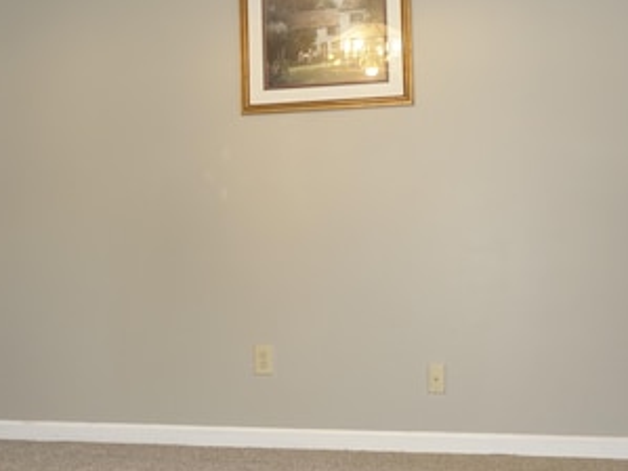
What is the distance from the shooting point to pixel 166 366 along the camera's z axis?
3.53 metres

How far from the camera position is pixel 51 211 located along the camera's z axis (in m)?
3.63

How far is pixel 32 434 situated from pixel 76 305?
1.89 feet

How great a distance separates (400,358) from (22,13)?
224 cm

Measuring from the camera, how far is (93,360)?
3582 mm

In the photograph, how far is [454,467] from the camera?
307 centimetres

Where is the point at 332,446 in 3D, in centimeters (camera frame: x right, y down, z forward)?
(7, 84, 340)

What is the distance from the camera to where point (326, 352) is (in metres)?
3.44

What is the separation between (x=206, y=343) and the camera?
3510mm

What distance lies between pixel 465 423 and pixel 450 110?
123 cm

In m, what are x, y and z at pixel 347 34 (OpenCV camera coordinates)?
(0.14, -0.83, 3.46)

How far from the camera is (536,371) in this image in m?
3.31

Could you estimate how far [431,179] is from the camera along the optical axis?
11.1 feet

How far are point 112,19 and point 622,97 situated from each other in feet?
7.00

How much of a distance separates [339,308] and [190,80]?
1.15m

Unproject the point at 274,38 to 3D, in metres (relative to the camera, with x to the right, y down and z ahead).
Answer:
(-0.17, -0.82, 3.50)

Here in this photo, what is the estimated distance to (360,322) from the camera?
135 inches

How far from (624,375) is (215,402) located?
1605 mm
